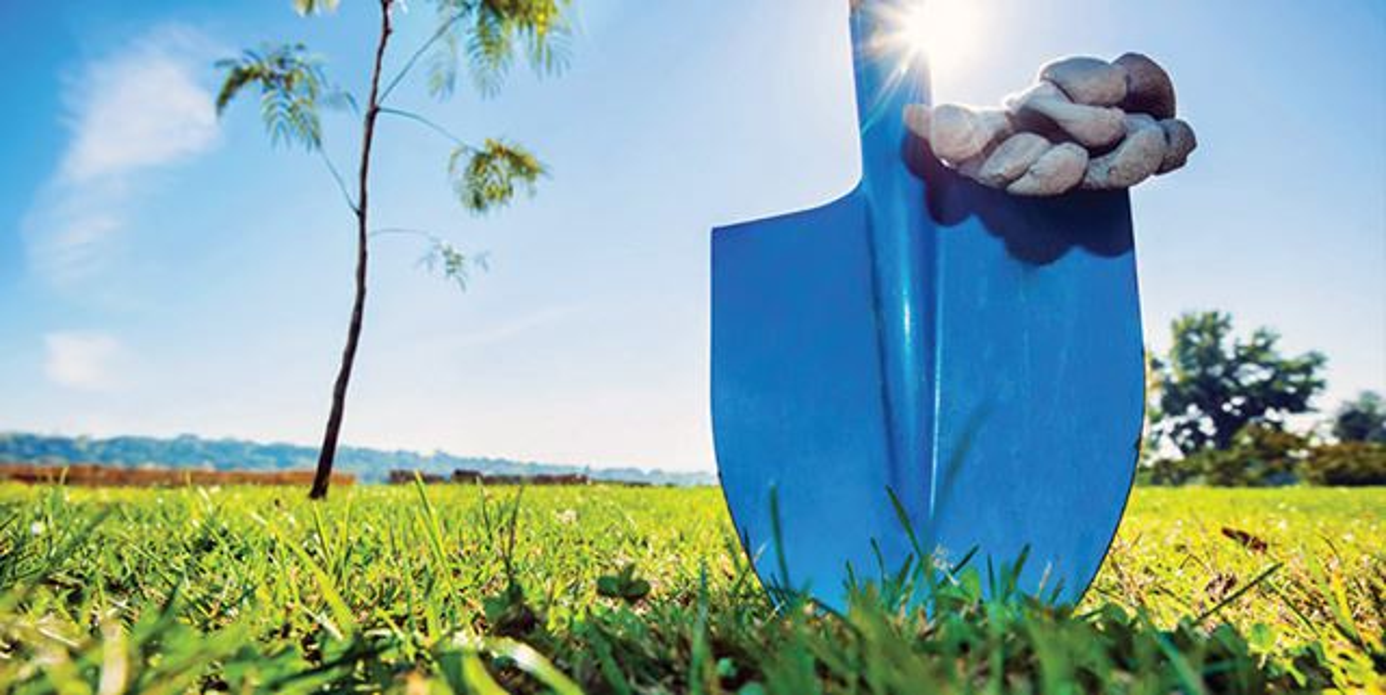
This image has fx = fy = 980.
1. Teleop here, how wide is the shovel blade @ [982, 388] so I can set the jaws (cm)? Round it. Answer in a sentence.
It measures about 22 cm.
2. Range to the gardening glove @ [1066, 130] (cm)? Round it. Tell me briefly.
Roughly 49 cm from the viewpoint.
